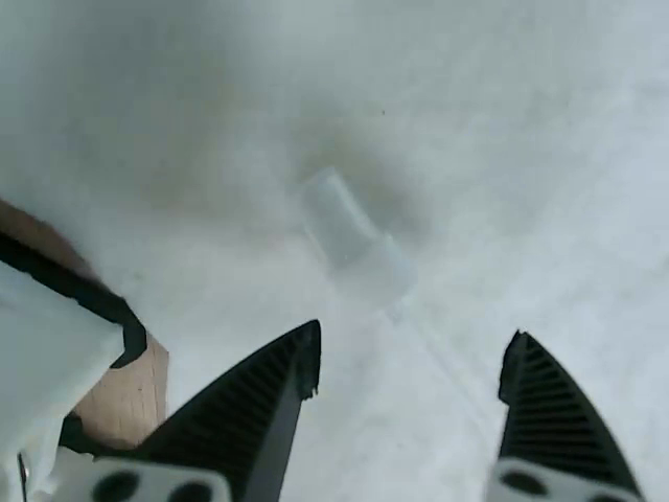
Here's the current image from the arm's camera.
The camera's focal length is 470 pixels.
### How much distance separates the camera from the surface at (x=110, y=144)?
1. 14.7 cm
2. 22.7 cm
1

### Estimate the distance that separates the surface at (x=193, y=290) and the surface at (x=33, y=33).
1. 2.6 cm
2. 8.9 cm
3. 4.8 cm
2

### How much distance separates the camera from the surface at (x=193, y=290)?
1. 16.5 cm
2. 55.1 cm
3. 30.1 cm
1

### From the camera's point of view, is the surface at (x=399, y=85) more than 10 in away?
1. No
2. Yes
1

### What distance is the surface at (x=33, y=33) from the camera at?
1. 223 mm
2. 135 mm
2

